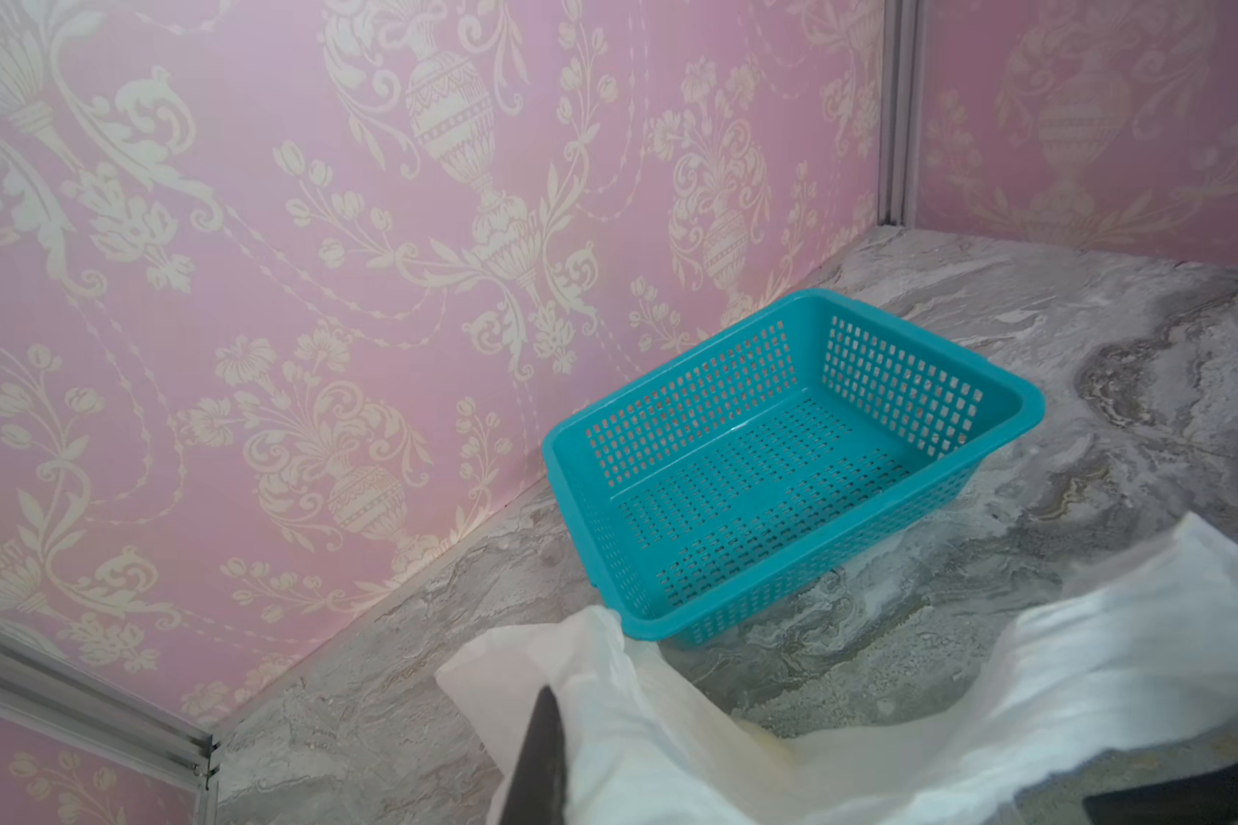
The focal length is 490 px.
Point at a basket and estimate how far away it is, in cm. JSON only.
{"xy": [781, 454], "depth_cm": 54.4}
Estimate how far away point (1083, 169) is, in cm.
60.8
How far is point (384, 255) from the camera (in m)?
0.488
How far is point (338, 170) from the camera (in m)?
0.443
